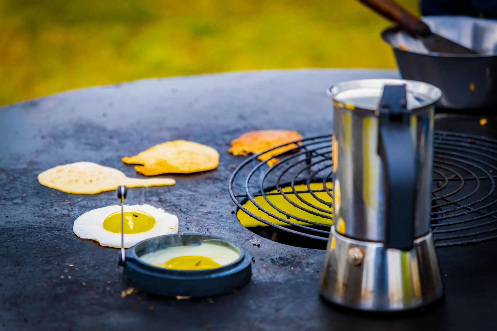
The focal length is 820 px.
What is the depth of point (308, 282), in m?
0.713
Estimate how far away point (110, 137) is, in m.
1.095
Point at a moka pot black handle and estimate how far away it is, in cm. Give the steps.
Position in the image: (397, 168)
Endpoints: (392, 86), (403, 250)
Span in the image = √((403 - 392)² + (250 - 86)²) = 164 px
True span ≈ 12.1 cm
Depth = focal length · true span / span in the image = 820 · 12.1 / 164 = 60.5 cm
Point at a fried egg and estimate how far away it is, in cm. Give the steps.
Position in the image: (132, 224)
Endpoints: (72, 227), (177, 221)
Span in the image = √((177 - 72)² + (227 - 221)²) = 105 px
True span ≈ 10.1 cm
Depth = focal length · true span / span in the image = 820 · 10.1 / 105 = 78.9 cm
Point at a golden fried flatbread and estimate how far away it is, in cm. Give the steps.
Position in the image: (92, 178)
Endpoints: (37, 176), (175, 181)
Span in the image = √((175 - 37)² + (181 - 176)²) = 138 px
True span ≈ 15.5 cm
Depth = focal length · true span / span in the image = 820 · 15.5 / 138 = 92.1 cm
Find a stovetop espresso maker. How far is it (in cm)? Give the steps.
Position in the image: (381, 196)
Endpoints: (380, 309), (383, 79)
Span in the image = √((383 - 380)² + (309 - 79)²) = 230 px
True span ≈ 17.9 cm
Depth = focal length · true span / span in the image = 820 · 17.9 / 230 = 63.8 cm
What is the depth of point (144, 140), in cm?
108.3
